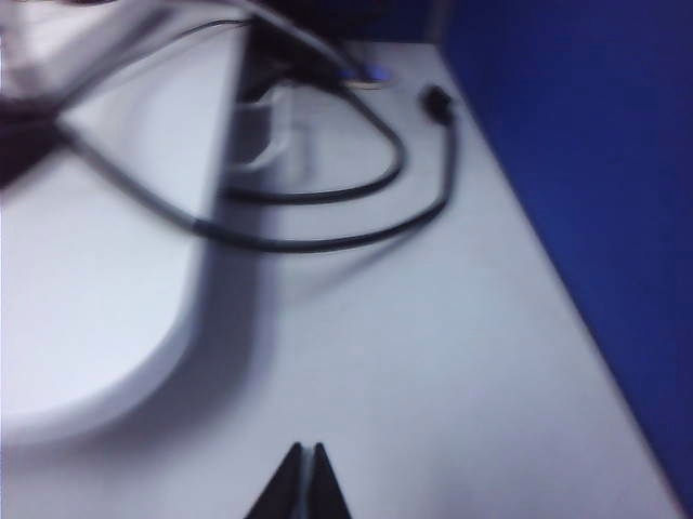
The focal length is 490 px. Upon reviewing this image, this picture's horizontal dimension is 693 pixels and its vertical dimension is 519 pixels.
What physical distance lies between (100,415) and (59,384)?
1.6cm

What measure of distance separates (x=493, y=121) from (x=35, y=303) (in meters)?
0.334

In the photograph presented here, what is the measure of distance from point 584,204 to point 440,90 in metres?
0.203

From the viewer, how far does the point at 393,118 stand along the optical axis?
0.425 meters

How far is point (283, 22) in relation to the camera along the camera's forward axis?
0.414 meters

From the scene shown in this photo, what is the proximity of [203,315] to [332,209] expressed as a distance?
0.373 ft

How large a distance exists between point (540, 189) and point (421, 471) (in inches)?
7.69

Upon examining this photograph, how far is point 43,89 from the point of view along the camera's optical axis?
0.265 meters

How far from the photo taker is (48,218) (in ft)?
0.686

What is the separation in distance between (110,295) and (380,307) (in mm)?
132

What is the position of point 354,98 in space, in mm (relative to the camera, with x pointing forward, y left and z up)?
(435, -2, 141)

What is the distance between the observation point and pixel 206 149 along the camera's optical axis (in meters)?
0.256

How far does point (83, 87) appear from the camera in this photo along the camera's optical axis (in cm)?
29.3

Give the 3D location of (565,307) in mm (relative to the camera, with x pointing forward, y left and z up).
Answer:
(273, -118, -27)

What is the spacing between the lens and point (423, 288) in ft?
0.901

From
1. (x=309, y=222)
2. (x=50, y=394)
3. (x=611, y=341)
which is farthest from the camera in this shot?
(x=309, y=222)

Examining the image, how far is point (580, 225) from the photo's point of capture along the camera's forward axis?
0.268 m

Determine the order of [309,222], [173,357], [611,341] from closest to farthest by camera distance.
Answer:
[173,357], [611,341], [309,222]

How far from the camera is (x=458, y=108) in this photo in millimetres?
444

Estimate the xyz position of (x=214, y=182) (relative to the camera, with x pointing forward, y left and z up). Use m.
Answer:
(0.241, 0.067, 0.037)

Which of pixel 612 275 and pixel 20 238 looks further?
pixel 612 275

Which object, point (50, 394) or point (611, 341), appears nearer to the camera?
point (50, 394)

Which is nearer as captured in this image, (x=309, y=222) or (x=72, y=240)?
(x=72, y=240)
